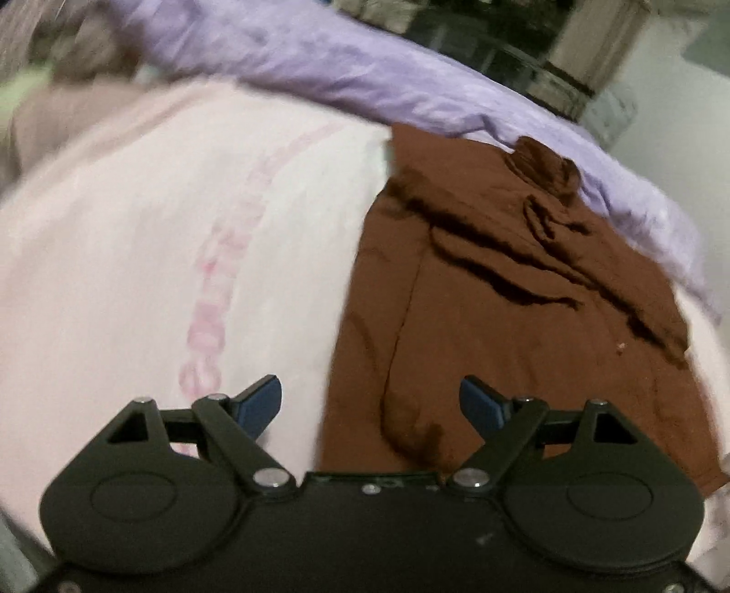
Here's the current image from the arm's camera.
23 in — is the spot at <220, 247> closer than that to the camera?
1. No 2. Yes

2.

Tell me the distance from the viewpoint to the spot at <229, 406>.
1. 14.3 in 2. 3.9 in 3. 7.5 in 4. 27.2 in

2.

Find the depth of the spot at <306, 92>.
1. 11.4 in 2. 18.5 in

2.

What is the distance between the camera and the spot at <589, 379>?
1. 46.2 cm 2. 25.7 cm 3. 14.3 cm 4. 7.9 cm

2.

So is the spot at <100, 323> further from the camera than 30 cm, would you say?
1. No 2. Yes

1.

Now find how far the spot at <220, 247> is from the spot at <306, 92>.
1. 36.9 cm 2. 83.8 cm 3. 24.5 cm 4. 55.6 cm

1.

